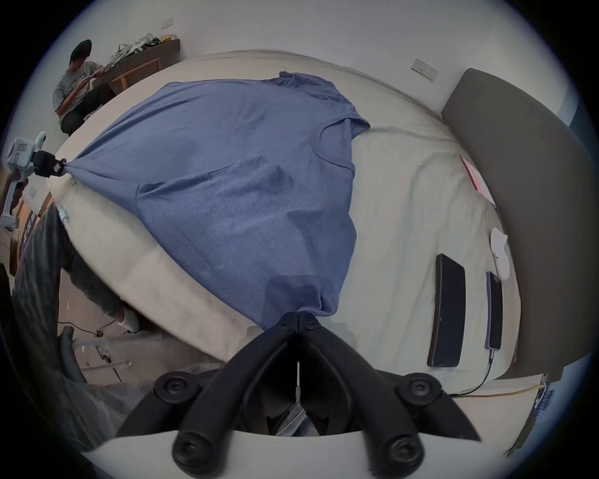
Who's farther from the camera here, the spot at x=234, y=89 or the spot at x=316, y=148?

the spot at x=234, y=89

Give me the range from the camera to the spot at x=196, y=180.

approx. 0.187 m

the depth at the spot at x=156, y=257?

approx. 0.148 m

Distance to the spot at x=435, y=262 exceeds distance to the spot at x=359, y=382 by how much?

approx. 0.161 m

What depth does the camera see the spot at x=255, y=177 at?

approx. 0.194 m

